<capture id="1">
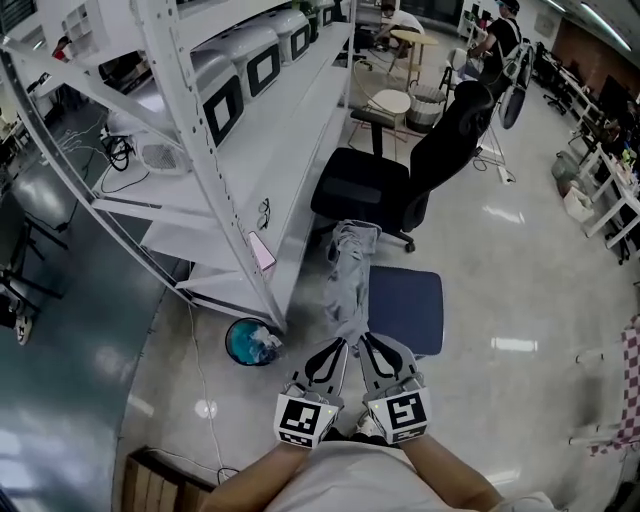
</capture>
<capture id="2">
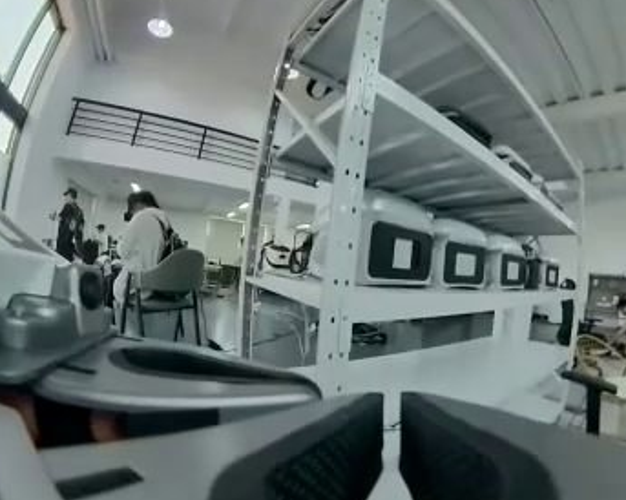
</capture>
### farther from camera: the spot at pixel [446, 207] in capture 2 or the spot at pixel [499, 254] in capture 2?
Farther: the spot at pixel [446, 207] in capture 2

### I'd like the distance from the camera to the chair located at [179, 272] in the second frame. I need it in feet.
Approximately 6 ft.

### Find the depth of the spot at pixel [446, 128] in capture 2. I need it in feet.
2 ft, roughly.

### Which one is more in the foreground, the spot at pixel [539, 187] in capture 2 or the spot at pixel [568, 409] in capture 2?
The closer one is the spot at pixel [539, 187] in capture 2.

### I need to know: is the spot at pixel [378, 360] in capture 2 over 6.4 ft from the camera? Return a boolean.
false

